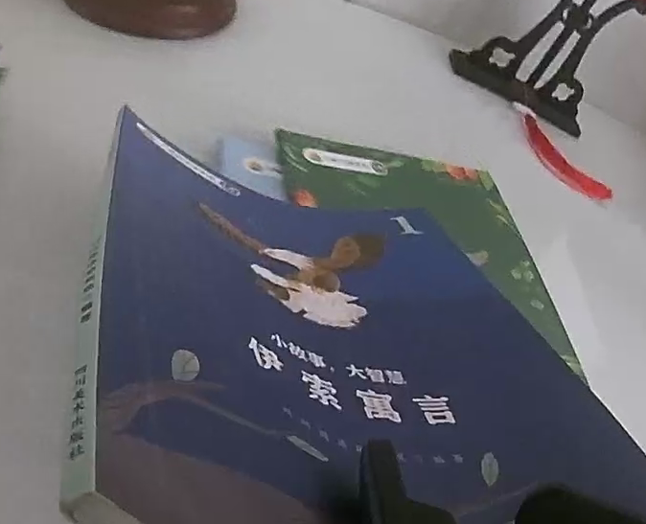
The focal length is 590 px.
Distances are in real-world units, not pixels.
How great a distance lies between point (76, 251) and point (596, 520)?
0.752 ft

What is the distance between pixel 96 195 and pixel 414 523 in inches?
9.25

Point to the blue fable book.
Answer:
[321, 360]

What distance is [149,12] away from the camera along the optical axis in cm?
36.7

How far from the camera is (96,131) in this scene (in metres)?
0.300

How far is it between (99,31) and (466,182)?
0.269 meters

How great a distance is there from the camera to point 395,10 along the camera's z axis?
55.2cm

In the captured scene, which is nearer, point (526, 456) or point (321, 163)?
point (526, 456)

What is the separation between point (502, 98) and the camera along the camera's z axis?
545 millimetres

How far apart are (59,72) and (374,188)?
20.2 cm

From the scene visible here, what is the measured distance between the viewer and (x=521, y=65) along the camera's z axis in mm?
539

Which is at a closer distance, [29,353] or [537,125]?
[29,353]

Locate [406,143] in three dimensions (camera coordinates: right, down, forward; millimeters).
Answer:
(60, -86, 414)

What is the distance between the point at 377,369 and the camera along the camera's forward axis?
0.169 metres

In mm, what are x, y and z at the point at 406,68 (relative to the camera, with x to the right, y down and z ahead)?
(73, -169, 490)

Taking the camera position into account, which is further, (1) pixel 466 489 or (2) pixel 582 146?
(2) pixel 582 146

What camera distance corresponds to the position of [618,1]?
18.68 inches

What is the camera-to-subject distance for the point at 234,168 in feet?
1.022
